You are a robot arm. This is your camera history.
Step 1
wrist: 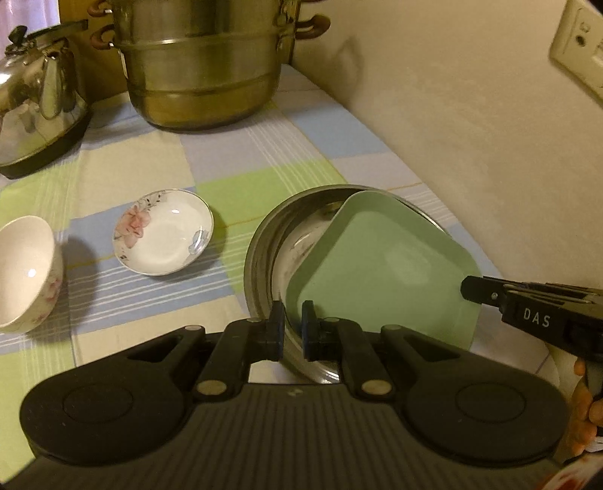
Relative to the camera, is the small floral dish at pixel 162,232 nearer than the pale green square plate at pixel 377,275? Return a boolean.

False

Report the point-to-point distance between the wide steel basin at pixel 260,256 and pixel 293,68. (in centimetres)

53.9

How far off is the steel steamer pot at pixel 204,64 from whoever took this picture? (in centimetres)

28.8

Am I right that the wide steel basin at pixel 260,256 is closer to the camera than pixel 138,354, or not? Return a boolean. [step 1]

False

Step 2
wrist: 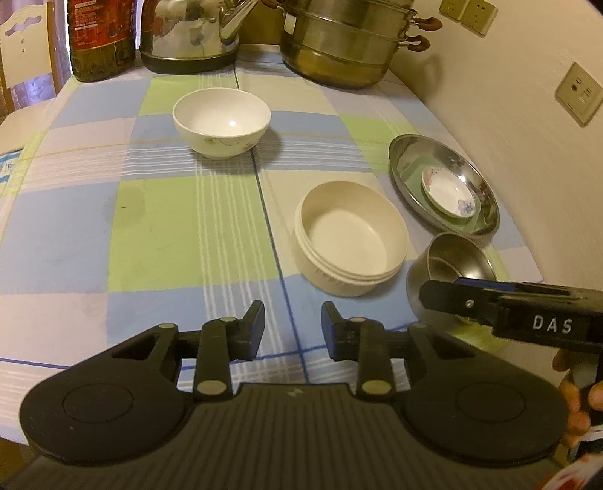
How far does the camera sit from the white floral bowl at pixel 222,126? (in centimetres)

35.7

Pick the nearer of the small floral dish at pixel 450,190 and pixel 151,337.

pixel 151,337

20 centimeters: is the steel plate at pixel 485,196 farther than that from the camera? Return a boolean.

True

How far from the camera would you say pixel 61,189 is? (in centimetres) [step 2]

26.9

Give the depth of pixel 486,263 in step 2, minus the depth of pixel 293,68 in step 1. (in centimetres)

-28.8

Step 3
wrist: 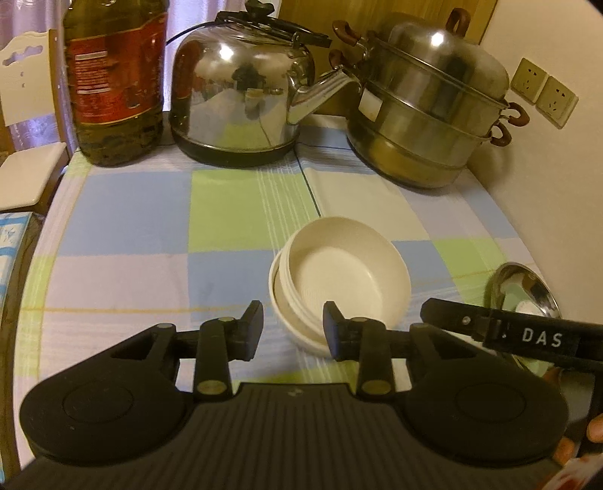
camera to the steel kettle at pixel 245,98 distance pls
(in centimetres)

33.9

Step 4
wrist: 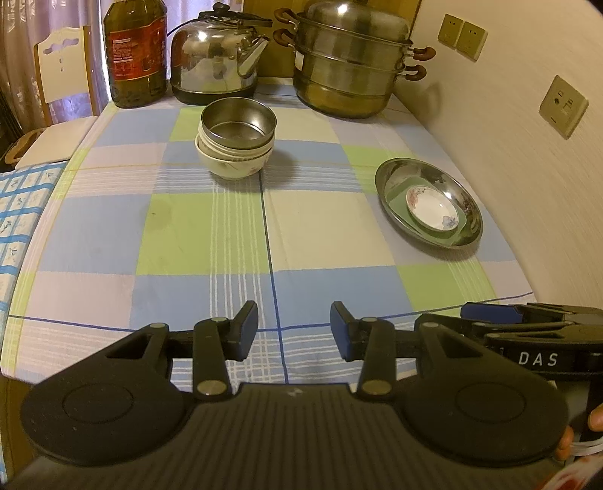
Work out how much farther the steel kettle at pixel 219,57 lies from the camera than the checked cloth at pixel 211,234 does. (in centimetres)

13.8

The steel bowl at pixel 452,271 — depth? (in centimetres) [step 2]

31.5

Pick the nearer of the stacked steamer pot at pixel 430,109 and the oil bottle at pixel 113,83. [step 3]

oil bottle

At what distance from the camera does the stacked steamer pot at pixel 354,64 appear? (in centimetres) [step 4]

50.7

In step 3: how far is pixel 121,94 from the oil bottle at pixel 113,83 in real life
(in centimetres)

2.2

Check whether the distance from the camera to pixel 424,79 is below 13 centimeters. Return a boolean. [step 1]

False

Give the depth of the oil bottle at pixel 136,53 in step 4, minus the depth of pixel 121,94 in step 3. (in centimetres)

16.8

